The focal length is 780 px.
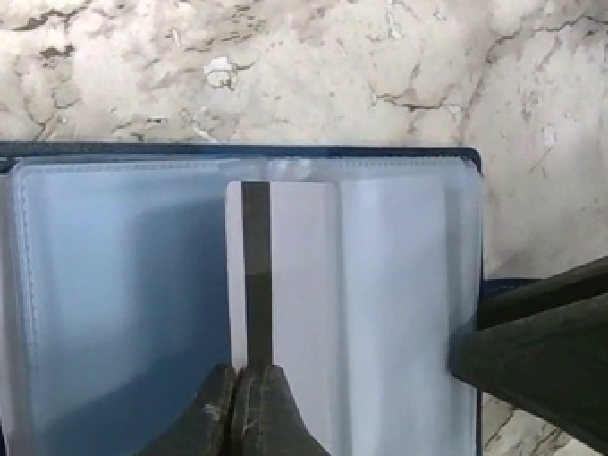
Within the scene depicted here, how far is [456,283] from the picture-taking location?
21.5 centimetres

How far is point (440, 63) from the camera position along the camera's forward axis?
0.741 ft

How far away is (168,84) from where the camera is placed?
0.17 metres

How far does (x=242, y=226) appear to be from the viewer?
149 mm

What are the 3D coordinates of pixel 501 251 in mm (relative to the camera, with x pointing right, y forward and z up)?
(62, 248, -8)

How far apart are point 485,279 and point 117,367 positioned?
13.6 cm

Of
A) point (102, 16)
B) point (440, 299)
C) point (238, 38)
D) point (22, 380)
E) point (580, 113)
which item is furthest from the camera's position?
point (580, 113)

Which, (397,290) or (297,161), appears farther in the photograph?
(397,290)

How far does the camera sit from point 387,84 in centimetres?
21.3

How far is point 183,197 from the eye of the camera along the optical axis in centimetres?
15.1

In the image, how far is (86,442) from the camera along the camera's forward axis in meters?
0.14

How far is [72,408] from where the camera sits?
138mm

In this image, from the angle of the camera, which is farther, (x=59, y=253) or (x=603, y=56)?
(x=603, y=56)

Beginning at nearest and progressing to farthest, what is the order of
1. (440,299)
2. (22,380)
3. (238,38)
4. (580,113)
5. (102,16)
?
(22,380) → (102,16) → (238,38) → (440,299) → (580,113)

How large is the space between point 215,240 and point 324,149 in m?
0.05

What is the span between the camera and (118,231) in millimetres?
142

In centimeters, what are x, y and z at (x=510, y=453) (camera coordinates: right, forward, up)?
(6.9, 25.6, -7.5)

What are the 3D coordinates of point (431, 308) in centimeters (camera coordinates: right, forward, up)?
(3.4, 20.9, -2.2)

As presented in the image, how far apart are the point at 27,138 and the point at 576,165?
0.19 meters

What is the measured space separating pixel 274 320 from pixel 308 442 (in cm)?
6.9

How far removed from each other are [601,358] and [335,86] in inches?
3.73

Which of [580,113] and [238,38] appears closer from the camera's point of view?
[238,38]

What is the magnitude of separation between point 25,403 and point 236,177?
0.196 ft
